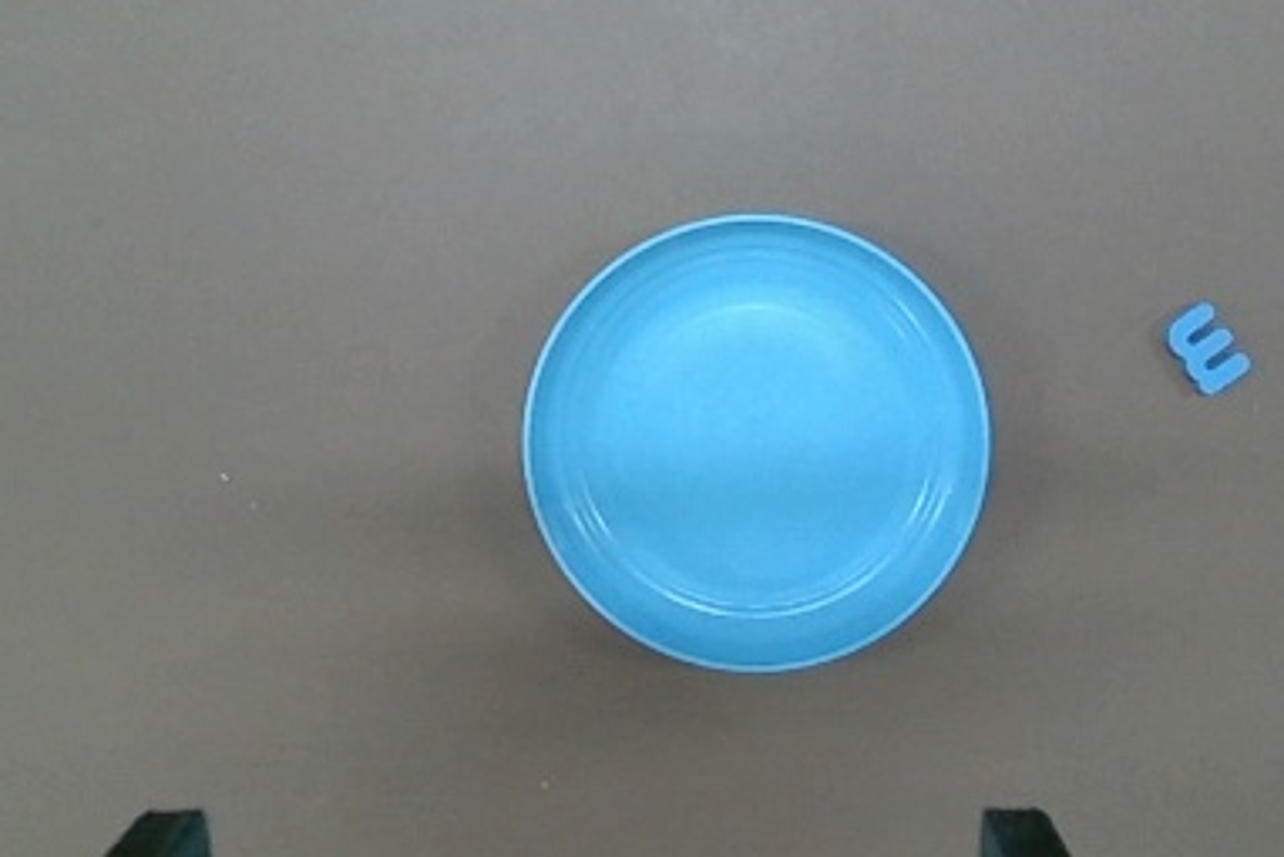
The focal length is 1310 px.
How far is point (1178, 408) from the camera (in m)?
0.571
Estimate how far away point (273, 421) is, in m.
0.583
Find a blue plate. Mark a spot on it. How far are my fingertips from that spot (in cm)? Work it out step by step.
Where the fingertips would meet: pixel (600, 839), depth ≈ 16.4 cm
Blue plate: pixel (757, 452), depth ≈ 57.1 cm
Ahead = object depth - fingertip depth = 57.1 - 16.4 = 40.7 cm
Right of the fingertips ≈ 4.3 cm
Down from the fingertips ≈ -1.7 cm
Distance = sqrt(ahead^2 + right^2 + down^2) = sqrt(40.7^2 + 4.3^2 + (-1.7)^2) = 41.0 cm
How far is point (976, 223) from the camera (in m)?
0.566
